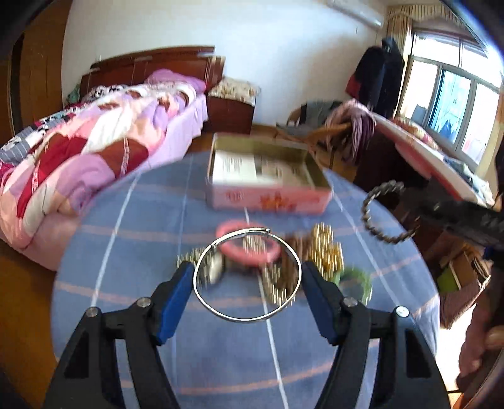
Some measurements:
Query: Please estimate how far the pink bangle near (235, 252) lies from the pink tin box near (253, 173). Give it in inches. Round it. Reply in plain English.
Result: Roughly 8 inches.
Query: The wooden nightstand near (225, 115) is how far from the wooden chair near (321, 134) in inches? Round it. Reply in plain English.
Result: roughly 49 inches
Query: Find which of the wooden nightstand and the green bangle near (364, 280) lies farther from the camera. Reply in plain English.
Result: The wooden nightstand, I'd say.
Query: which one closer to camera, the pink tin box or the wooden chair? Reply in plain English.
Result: The pink tin box is closer.
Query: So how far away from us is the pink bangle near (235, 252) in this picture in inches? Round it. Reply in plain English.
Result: About 8 inches.
